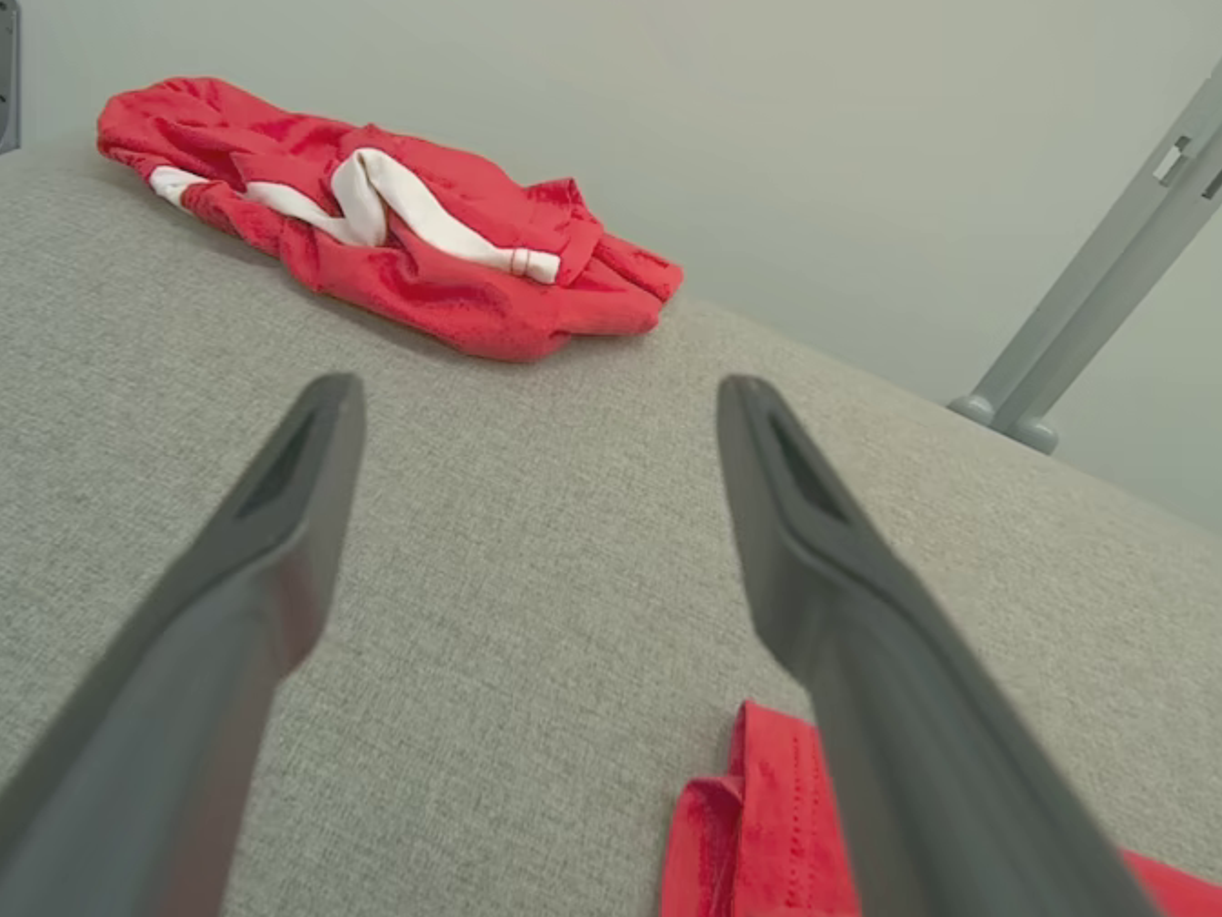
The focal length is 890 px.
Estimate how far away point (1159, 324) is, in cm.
66.6
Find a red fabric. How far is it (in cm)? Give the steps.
Pixel: (193, 126)
Edges: (101, 147), (659, 306)
Size in the image = sqrt((659 - 101)^2 + (306 - 147)^2) = 580 px
True size: about 24.2 cm
Distance from the camera = focal length * true size / size in the image = 890 * 24.2 / 580 = 37.1 cm
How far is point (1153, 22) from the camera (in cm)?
56.6
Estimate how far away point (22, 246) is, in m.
0.319
